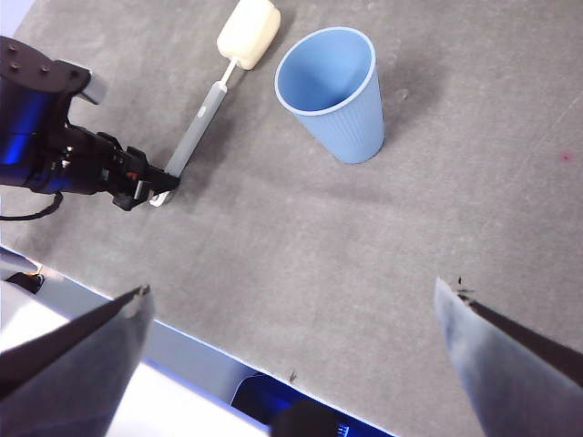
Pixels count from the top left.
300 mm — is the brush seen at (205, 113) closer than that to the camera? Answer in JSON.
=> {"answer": false}
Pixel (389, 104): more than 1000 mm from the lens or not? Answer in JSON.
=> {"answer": false}
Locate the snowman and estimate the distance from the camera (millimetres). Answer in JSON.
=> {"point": null, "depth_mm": null}
